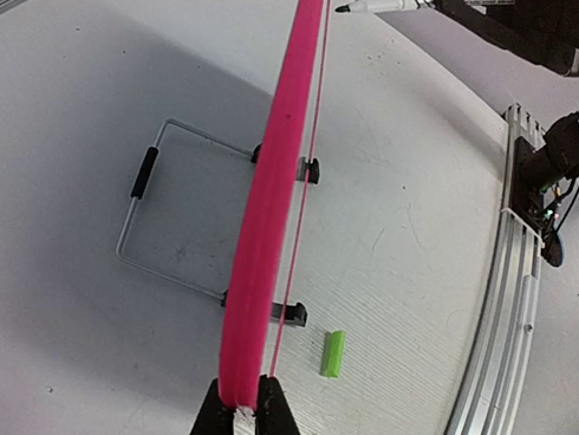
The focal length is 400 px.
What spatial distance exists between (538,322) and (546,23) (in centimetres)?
43.8

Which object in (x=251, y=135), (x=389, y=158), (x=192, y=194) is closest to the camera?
(x=192, y=194)

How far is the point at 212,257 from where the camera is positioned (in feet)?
1.152

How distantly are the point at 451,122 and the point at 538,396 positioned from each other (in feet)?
1.410

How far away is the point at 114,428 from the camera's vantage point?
25.5 centimetres

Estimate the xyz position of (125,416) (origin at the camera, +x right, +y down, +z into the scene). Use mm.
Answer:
(-120, 154, 263)

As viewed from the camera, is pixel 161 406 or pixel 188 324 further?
pixel 188 324

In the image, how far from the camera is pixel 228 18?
514 millimetres

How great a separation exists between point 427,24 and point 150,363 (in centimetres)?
72.7

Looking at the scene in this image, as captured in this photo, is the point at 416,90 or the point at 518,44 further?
the point at 416,90

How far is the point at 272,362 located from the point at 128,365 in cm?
11.9

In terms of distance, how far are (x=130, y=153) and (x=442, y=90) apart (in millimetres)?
534

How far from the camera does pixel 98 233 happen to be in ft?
1.040

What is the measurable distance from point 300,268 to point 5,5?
0.496 m

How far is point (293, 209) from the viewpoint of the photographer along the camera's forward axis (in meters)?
0.409

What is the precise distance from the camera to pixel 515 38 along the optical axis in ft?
0.597

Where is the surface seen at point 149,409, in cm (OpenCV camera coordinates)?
(-10.4, 15.0, 27.3)

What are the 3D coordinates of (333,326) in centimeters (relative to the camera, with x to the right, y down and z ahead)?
(4.2, 10.2, 36.8)

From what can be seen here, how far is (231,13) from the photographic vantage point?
1.707ft

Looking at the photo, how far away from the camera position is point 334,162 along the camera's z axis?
1.514 feet

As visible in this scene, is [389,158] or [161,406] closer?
[161,406]

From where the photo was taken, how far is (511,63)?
65.4 centimetres

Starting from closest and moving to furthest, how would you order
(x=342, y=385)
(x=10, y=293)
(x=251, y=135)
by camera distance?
(x=10, y=293), (x=342, y=385), (x=251, y=135)
